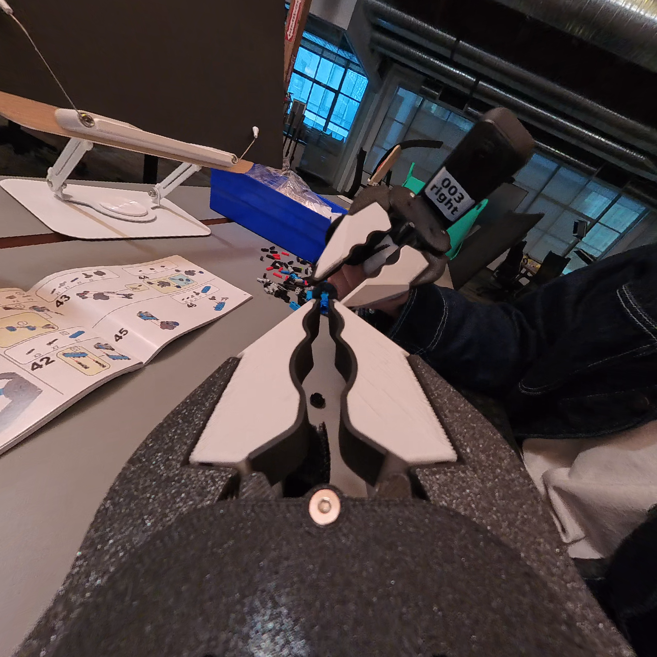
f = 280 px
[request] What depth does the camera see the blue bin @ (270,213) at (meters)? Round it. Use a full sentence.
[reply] In camera coordinates, the blue bin @ (270,213) has a depth of 0.57 m.
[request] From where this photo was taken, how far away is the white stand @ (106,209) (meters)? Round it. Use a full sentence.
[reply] Seen from the camera, the white stand @ (106,209) lies at a depth of 0.41 m.
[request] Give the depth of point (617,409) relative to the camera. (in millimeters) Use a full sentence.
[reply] From where the picture was taken, point (617,409) is about 275 mm away.
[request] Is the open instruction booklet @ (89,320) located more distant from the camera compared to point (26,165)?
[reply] no
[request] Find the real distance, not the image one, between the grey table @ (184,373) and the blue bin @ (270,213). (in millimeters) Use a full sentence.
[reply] A straight line from the grey table @ (184,373) to the blue bin @ (270,213) would be 421 mm long.
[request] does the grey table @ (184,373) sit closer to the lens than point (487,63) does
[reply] yes
